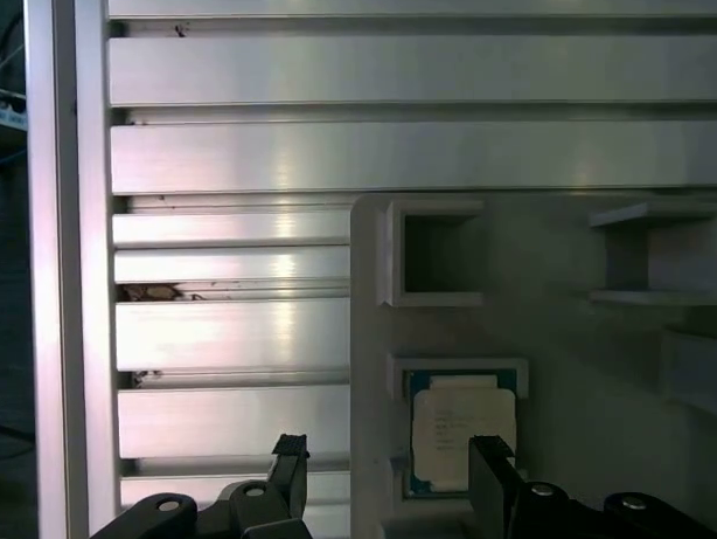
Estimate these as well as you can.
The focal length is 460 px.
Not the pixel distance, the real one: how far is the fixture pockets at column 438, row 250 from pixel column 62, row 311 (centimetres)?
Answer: ~17.2 centimetres
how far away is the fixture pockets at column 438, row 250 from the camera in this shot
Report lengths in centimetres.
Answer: ~20.5 centimetres
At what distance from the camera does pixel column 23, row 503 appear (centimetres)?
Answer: ~103.5 centimetres
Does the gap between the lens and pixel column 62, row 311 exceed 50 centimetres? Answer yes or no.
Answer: no
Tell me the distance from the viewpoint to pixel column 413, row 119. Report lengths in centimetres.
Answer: ~21.2 centimetres
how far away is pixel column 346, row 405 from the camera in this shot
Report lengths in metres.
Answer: ~0.209 metres
